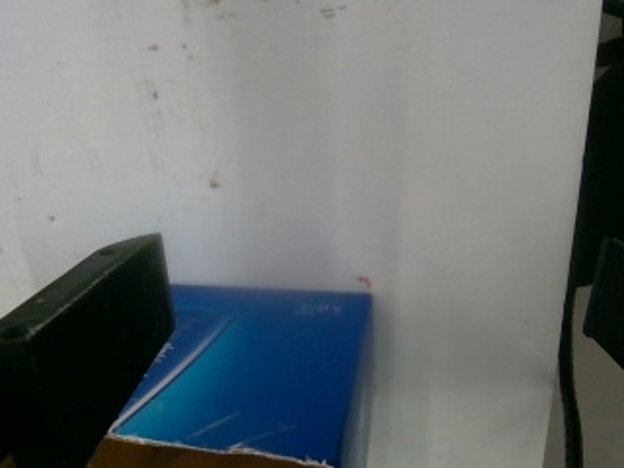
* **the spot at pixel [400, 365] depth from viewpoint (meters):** 0.340
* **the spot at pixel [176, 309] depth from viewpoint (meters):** 0.317
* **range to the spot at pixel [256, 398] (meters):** 0.220
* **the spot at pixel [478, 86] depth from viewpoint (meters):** 0.263
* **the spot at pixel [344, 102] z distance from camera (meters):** 0.285
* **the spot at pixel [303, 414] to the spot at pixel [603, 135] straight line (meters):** 0.352
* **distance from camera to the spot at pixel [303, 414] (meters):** 0.207
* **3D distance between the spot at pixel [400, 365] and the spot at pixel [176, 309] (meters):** 0.181
